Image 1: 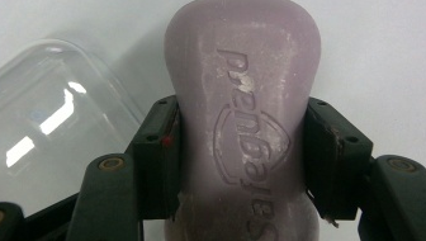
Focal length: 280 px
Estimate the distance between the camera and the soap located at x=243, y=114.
About 3.2 inches.
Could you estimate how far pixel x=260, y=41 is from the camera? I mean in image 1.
About 3.1 inches.
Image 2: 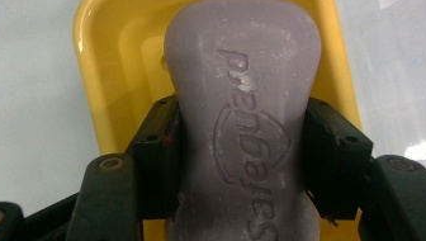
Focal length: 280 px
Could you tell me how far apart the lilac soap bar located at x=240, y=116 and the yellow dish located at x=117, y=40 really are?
About 2.4 inches.
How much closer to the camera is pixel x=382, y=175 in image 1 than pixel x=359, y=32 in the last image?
2.5 inches.
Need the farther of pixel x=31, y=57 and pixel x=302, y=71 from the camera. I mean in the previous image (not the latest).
Pixel x=31, y=57.
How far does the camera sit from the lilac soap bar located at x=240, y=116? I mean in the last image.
About 3.1 inches.
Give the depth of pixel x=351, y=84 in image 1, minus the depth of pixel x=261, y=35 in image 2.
2.7 inches.
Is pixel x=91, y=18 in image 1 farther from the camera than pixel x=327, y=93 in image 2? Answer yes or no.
Yes.
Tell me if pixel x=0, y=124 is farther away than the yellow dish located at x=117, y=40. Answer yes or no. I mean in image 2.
Yes.
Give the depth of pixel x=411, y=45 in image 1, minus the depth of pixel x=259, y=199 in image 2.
2.6 inches.
